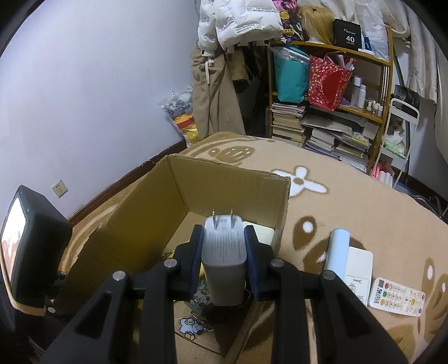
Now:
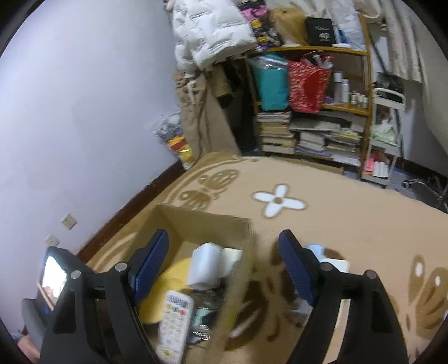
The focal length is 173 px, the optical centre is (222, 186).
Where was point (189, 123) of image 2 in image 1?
[200, 103]
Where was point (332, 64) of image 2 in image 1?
[353, 67]
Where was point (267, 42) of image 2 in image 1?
[292, 35]
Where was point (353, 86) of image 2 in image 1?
[370, 93]
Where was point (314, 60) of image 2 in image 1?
[337, 60]
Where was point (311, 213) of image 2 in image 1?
[333, 199]
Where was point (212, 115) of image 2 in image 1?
[225, 98]
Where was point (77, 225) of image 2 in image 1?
[68, 193]
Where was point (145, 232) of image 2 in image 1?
[147, 186]
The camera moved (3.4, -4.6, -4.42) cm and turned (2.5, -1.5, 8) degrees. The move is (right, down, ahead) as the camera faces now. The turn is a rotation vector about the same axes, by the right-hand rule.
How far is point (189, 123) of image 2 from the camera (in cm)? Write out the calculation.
In image 1: (200, 103)
Lens distortion: too large to triangulate
Estimated depth ≈ 102.0 cm
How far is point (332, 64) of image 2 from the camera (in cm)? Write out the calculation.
In image 1: (353, 67)
Lens distortion: too large to triangulate
Estimated depth ≈ 53.5 cm
